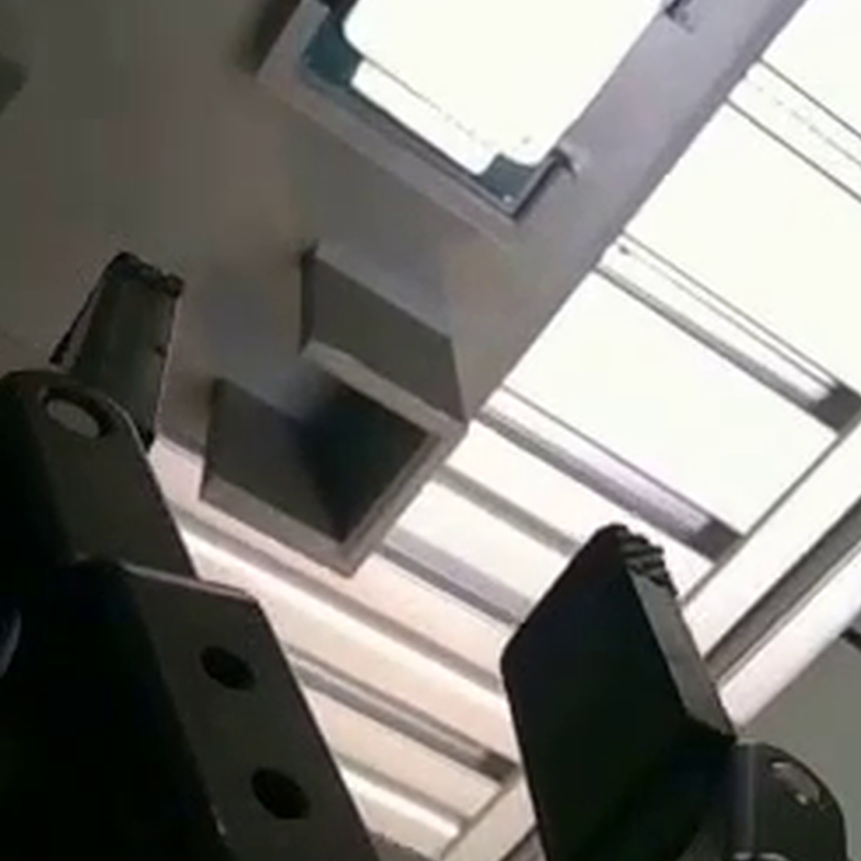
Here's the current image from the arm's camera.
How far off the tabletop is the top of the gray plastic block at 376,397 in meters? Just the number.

0.043

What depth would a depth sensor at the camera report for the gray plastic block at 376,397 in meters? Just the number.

0.237

